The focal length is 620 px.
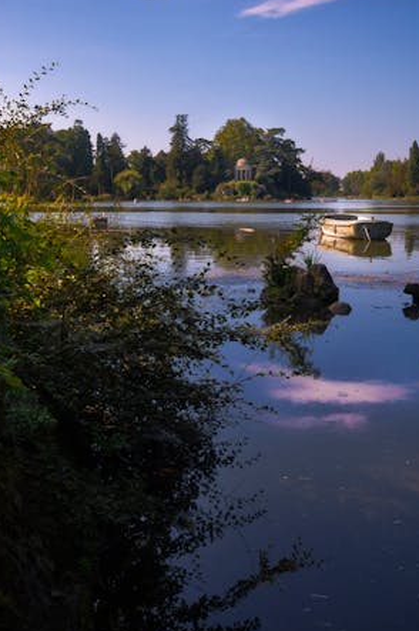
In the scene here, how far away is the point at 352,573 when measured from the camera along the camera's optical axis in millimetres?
6163

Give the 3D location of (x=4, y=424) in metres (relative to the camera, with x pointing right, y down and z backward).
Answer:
(-1.47, 0.78, -4.38)

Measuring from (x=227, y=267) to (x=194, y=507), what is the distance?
23013 millimetres

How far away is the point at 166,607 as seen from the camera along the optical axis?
5.50m

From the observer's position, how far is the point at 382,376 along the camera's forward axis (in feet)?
45.5

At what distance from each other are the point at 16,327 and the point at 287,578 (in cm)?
379

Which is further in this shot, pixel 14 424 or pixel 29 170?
pixel 29 170

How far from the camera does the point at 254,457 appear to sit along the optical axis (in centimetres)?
902

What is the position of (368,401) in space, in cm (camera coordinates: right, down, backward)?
(301, 164, -1197)

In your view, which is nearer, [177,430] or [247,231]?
[177,430]

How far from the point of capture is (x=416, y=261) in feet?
113

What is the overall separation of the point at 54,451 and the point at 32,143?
5934mm

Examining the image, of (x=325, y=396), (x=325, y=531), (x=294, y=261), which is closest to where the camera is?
(x=325, y=531)

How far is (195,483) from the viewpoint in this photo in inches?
316

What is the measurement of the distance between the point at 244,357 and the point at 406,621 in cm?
939

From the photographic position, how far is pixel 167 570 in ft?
19.9

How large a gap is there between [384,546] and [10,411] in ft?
14.3

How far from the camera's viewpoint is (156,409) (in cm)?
798

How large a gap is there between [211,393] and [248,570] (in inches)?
113

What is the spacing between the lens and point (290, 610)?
5.57 m

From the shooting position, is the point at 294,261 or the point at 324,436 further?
the point at 294,261

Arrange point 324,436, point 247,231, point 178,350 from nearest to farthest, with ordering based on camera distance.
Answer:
point 178,350, point 324,436, point 247,231

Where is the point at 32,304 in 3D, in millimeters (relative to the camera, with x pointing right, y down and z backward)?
(-1935, -118, -6668)
